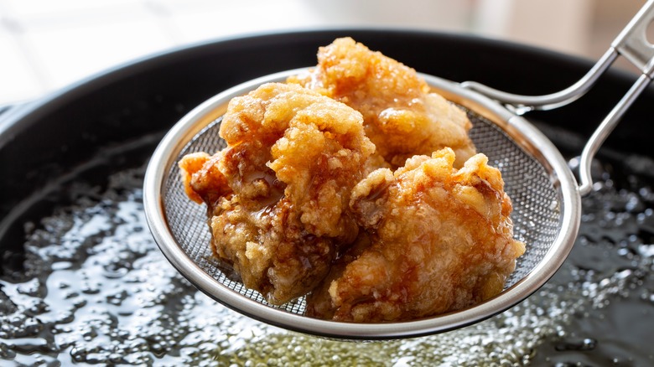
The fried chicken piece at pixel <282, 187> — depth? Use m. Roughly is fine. 0.31 m
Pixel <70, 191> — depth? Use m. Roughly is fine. 0.39 m
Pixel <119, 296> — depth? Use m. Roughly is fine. 0.35 m
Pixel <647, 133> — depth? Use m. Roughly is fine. 0.42 m
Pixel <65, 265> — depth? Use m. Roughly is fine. 0.36 m
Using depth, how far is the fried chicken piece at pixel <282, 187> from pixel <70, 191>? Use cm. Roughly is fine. 11 cm
